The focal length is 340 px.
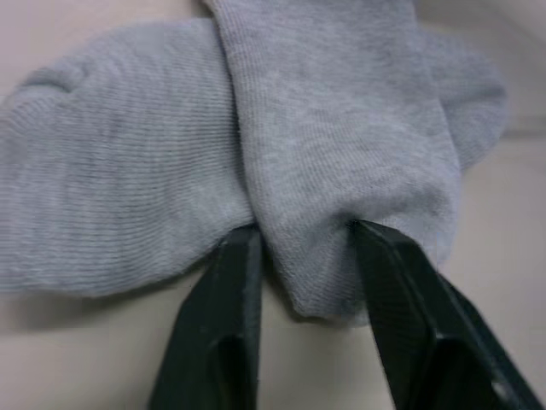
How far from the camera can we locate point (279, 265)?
89 mm

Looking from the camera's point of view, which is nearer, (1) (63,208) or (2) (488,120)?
(1) (63,208)

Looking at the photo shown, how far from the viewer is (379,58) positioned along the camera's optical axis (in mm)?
121

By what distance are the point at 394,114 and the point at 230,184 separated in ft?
0.215

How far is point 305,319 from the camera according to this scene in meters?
0.094

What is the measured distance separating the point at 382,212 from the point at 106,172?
73 mm

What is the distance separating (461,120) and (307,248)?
0.086m

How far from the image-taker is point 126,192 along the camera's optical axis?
7.5cm

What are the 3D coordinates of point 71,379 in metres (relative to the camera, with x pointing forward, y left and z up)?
(0.075, 0.046, -0.040)

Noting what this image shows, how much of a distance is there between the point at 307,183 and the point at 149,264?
45 mm

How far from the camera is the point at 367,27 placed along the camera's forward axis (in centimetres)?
12.3

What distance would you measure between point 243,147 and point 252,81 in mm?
22

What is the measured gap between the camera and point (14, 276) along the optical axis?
0.222 ft

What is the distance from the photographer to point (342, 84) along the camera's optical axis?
0.111 meters

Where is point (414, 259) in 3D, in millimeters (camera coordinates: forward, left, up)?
(71, -30, -12)

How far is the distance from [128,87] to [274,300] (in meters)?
0.068

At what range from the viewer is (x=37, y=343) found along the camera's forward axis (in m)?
0.074

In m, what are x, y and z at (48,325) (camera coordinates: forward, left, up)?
(0.072, 0.049, -0.026)

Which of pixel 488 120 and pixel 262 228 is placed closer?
pixel 262 228

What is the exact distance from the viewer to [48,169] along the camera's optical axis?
0.231 feet

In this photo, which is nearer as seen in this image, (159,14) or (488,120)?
(159,14)
